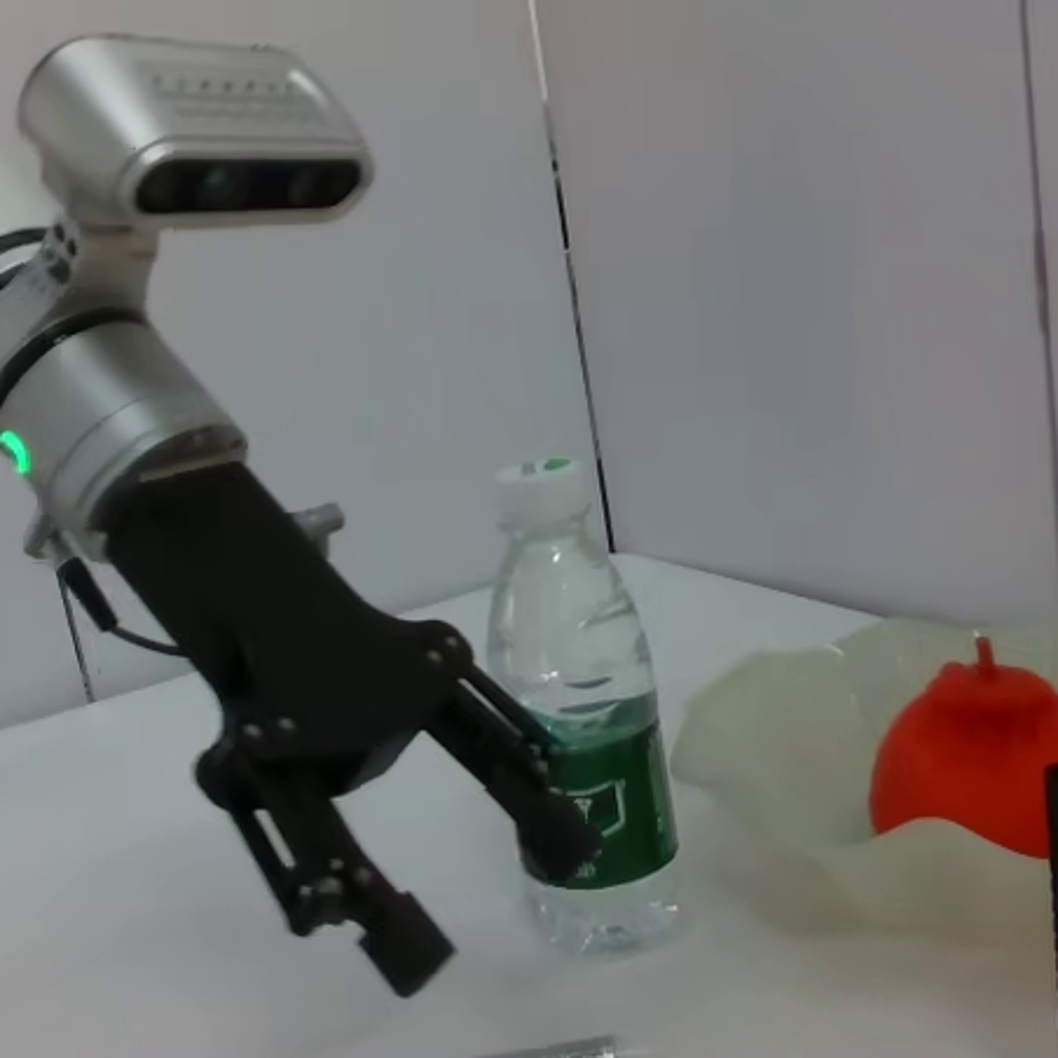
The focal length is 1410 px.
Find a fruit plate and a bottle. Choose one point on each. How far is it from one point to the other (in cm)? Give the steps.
Fruit plate: pixel (780, 738), depth ≈ 59.8 cm
Bottle: pixel (567, 644), depth ≈ 49.2 cm
Gap across the image ≈ 11.1 cm
Depth gap = 59.8 - 49.2 = 10.6 cm
Distance = √(gap across the image² + depth gap²) = √(11.1² + 10.6²) = 15.3 cm
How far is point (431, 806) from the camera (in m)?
0.674
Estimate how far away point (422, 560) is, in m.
1.021
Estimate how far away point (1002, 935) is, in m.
0.483
